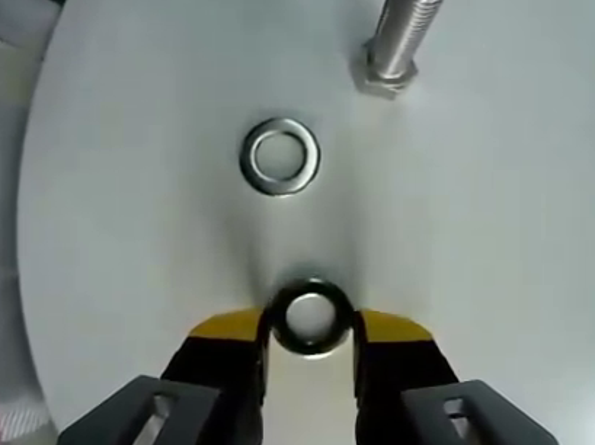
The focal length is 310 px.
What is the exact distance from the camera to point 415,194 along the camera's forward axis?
0.131 meters

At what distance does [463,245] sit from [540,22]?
0.610 ft

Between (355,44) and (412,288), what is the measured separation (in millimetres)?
123

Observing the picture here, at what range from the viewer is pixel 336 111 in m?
0.135

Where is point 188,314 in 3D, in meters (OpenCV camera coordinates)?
(-0.048, 0.043, 0.129)

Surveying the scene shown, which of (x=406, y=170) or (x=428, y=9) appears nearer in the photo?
(x=428, y=9)

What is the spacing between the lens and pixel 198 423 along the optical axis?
0.052 metres

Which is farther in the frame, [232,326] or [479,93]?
[479,93]

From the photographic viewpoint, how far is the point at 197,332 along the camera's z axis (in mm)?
86

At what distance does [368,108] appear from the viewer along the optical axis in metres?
0.134

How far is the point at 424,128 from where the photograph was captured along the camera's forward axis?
133mm

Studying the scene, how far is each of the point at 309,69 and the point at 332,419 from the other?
16.9 cm

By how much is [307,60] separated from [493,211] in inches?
4.70

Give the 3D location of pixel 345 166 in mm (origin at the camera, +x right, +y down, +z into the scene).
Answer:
(21, -24, 132)

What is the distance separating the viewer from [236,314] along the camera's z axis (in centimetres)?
9.9

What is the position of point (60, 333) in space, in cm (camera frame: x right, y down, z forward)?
(-13.3, 6.9, 12.9)

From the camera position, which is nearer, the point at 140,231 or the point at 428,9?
the point at 428,9

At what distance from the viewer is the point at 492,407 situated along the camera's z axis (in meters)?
0.051

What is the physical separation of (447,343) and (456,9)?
0.624 feet

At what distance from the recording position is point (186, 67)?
13.8cm

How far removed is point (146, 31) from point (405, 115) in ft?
0.510
